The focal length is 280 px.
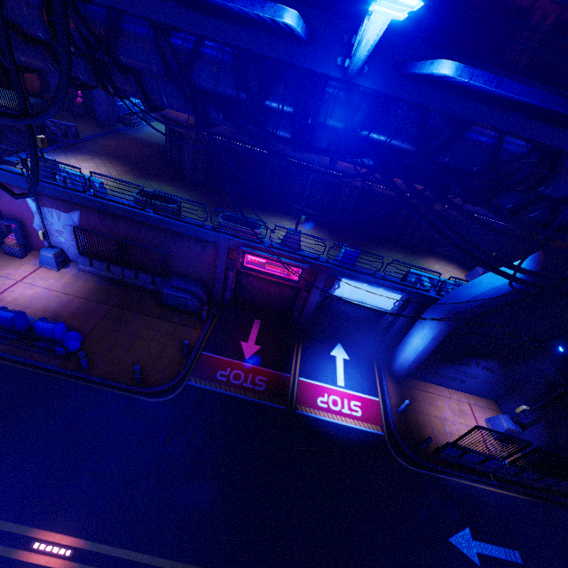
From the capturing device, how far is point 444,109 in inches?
178

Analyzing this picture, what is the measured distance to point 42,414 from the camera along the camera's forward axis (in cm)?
1066

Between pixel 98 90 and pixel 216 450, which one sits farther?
pixel 98 90

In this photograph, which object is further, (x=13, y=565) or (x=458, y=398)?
(x=458, y=398)

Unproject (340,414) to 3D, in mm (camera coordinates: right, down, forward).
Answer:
(2698, 6266, 13594)

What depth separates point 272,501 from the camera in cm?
1030

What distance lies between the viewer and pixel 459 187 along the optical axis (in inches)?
272

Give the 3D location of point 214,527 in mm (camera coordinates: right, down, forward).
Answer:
(-2302, 8049, 9383)

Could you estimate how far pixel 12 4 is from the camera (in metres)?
5.31

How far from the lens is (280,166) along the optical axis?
1756 cm

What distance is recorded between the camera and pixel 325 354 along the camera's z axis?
53.3ft

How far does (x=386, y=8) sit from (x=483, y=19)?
56.5 feet

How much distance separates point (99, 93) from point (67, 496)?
26250mm

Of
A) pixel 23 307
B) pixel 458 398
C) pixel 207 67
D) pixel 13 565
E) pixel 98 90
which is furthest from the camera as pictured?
pixel 98 90

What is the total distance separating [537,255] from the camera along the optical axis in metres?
11.7

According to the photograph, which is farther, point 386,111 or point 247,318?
point 247,318

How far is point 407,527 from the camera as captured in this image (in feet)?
35.2

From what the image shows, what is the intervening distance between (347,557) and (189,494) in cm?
578

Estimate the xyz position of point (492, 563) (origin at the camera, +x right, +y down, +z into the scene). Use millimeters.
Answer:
(7700, 10327, 10508)

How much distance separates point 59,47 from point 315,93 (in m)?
4.08

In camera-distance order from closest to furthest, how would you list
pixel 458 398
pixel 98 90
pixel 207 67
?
1. pixel 207 67
2. pixel 458 398
3. pixel 98 90

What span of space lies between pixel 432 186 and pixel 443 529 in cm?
1277

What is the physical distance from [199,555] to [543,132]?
1346 cm
